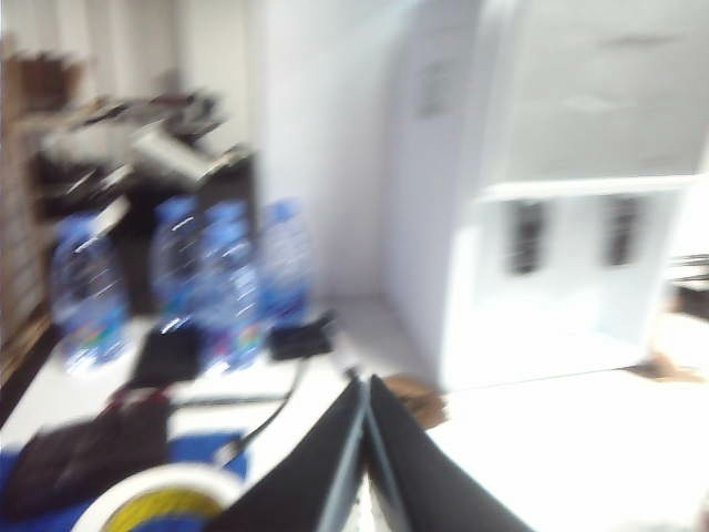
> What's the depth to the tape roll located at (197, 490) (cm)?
Around 37.1 cm.
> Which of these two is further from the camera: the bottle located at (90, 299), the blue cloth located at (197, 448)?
The bottle.
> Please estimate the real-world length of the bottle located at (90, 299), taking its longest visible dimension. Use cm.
Around 17.2 cm.
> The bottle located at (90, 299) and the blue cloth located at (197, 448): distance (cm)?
Around 27.1 cm.
